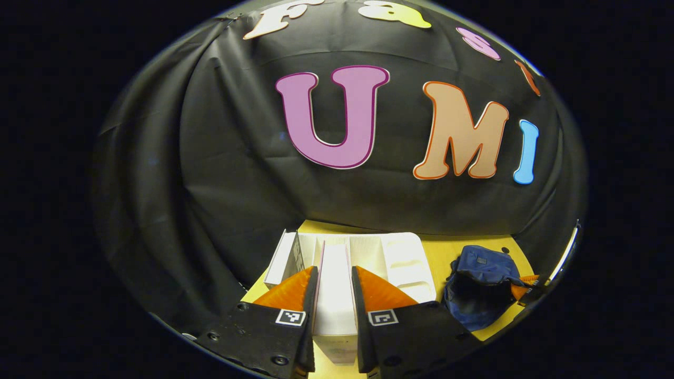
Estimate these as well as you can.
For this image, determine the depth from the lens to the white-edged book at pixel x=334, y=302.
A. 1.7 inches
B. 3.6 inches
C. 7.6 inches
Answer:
B.
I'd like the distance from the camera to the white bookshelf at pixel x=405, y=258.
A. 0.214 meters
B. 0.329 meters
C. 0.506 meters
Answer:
B.
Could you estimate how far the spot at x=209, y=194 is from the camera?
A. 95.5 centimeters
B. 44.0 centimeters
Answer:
B.
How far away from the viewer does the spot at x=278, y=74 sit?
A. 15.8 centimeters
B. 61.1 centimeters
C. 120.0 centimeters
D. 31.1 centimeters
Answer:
D.
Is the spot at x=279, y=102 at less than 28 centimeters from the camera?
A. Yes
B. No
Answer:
B.
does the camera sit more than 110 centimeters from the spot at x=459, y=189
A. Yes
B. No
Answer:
B.
